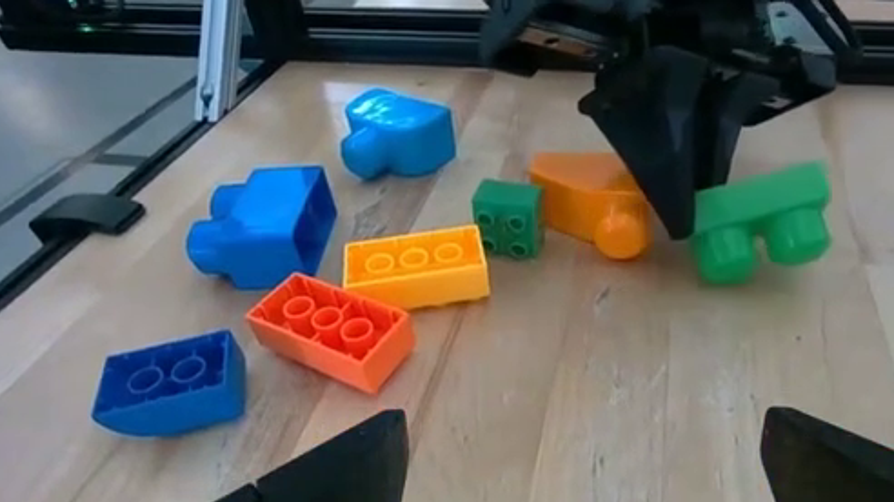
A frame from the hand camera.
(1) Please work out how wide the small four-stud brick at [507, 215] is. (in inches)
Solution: about 1.3 inches
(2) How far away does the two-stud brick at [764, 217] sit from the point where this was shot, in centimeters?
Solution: about 25.9 centimeters
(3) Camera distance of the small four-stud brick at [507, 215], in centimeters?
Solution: about 28.5 centimeters
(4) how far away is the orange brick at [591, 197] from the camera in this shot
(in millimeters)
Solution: about 289 millimeters
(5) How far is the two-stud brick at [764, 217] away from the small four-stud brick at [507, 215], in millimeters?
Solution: about 117 millimeters
